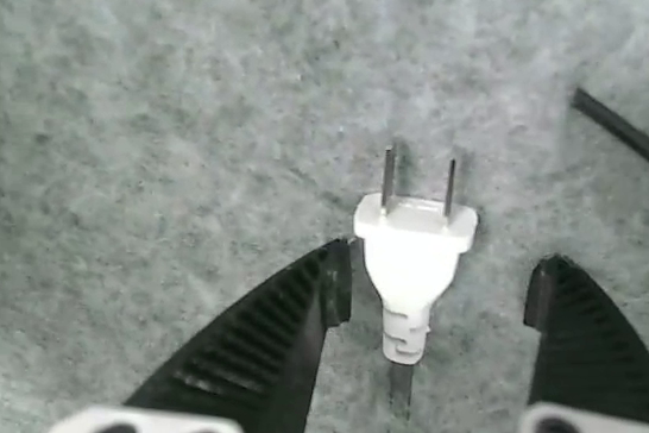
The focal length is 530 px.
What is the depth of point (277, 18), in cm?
11.2
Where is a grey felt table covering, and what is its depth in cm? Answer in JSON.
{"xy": [170, 50], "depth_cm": 12.0}
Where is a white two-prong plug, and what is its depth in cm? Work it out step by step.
Pixel: (415, 234)
Edge pixels: (353, 230), (453, 275)
Span in pixels = √((453 − 353)² + (275 − 230)²) = 110 px
True span ≈ 2.5 cm
Depth = focal length × true span ÷ span in pixels = 530 × 2.5 ÷ 110 = 12.0 cm
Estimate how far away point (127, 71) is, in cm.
12.4
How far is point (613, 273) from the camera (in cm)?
12.2
